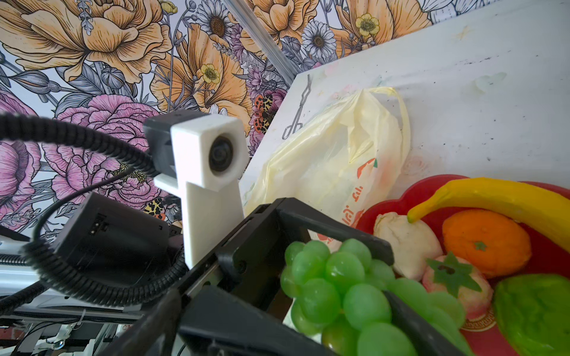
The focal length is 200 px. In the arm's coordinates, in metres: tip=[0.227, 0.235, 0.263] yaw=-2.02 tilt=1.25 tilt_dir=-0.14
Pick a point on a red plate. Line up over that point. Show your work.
Red plate: at (481, 341)
Spot straight below the gripper: (277, 302)
Gap right in the picture: about 0.058 m
Gap up in the picture: about -0.011 m
Picture right, in the arm's axes = (cos(yaw), sin(yaw)) = (cos(-2.02), sin(-2.02)) = (-0.434, -0.901)
Picture up, in the arm's axes = (-sin(yaw), cos(yaw)) = (0.901, -0.434)
Move = gap right * picture right + gap up * picture up = 0.058 * (-0.434, -0.901) + (-0.011) * (0.901, -0.434) = (-0.035, -0.047) m
Target = tip + move = (0.227, 0.235) + (-0.035, -0.047) = (0.192, 0.188) m
Distance to move = sqrt((-0.035)^2 + (-0.047)^2) = 0.059 m
Lined up before moving (within 0.02 m)? 0.059 >= 0.02, so no
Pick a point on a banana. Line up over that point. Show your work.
Banana: at (501, 192)
Spot straight below the gripper: (277, 302)
Gap right in the picture: about 0.129 m
Gap up in the picture: about 0.096 m
Picture right, in the arm's axes = (cos(yaw), sin(yaw)) = (cos(-2.02), sin(-2.02)) = (-0.434, -0.901)
Picture up, in the arm's axes = (-sin(yaw), cos(yaw)) = (0.901, -0.434)
Move = gap right * picture right + gap up * picture up = 0.129 * (-0.434, -0.901) + 0.096 * (0.901, -0.434) = (0.031, -0.158) m
Target = tip + move = (0.227, 0.235) + (0.031, -0.158) = (0.258, 0.077) m
Distance to move = sqrt(0.031^2 + (-0.158)^2) = 0.161 m
Lined up before moving (within 0.02 m)? 0.161 >= 0.02, so no
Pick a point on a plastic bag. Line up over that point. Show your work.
Plastic bag: at (337, 166)
Spot straight below the gripper: (277, 302)
Gap right in the picture: about -0.047 m, after correcting for the viewing angle (in raw pixels, the point is right of the landing spot)
Gap up in the picture: about 0.291 m
Picture right, in the arm's axes = (cos(yaw), sin(yaw)) = (cos(-2.02), sin(-2.02)) = (-0.434, -0.901)
Picture up, in the arm's axes = (-sin(yaw), cos(yaw)) = (0.901, -0.434)
Move = gap right * picture right + gap up * picture up = -0.047 * (-0.434, -0.901) + 0.291 * (0.901, -0.434) = (0.283, -0.084) m
Target = tip + move = (0.227, 0.235) + (0.283, -0.084) = (0.510, 0.151) m
Distance to move = sqrt(0.283^2 + (-0.084)^2) = 0.295 m
Lined up before moving (within 0.02 m)? 0.295 >= 0.02, so no
